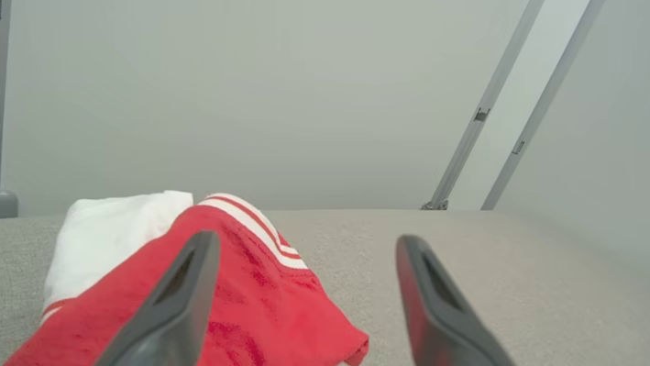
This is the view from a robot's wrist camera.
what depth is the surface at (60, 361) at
approximately 15.1cm
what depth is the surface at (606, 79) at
approximately 100.8cm
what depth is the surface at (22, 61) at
approximately 54.3cm
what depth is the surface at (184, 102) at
approximately 70.0cm
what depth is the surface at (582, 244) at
approximately 80.2cm
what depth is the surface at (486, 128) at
approximately 125.8cm
